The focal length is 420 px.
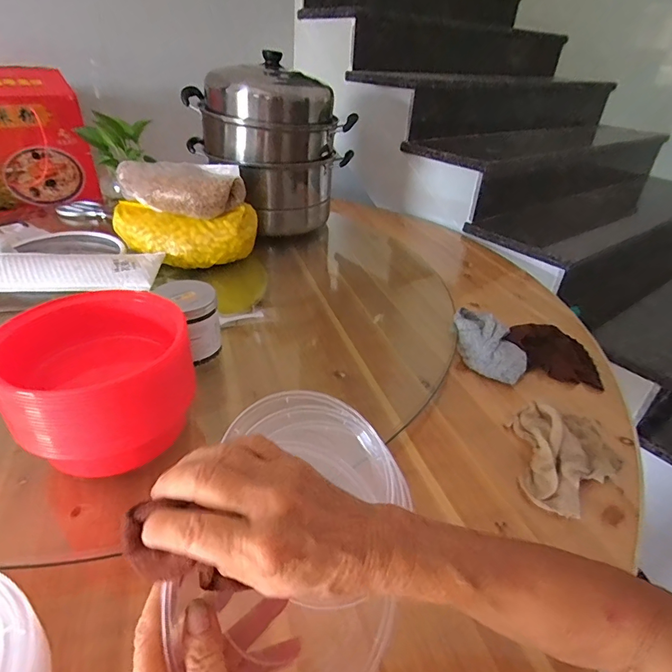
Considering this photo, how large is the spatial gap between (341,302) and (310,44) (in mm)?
1038

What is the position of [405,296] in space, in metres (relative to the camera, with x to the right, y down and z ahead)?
(0.135, -0.077, 0.814)

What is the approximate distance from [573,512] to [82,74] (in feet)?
6.66

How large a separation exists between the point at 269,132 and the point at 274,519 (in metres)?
0.83

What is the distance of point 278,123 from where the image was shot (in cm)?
86.1

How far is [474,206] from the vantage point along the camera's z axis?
3.579ft

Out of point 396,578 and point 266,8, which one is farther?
point 266,8

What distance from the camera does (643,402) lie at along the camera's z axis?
91.3cm

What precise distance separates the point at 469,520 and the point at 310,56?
58.05 inches

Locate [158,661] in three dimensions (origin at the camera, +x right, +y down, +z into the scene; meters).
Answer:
(-0.095, 0.174, 0.224)

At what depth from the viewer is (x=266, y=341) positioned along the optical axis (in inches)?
26.00

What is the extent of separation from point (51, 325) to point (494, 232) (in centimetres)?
100.7

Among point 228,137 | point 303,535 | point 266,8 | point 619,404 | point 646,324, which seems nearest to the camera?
point 303,535

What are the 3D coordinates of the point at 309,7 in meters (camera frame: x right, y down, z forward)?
(-0.082, -1.025, 1.314)

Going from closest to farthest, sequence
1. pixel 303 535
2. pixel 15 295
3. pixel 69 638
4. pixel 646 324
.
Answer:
pixel 303 535 < pixel 69 638 < pixel 15 295 < pixel 646 324

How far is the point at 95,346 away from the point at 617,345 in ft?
4.70

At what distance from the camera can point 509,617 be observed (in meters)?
0.26

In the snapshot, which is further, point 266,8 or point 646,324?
point 266,8

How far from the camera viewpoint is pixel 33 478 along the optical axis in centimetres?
44.4

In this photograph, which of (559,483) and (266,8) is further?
(266,8)

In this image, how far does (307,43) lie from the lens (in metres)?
1.36

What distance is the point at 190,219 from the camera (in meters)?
0.77

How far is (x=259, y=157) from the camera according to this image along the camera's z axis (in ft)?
2.93
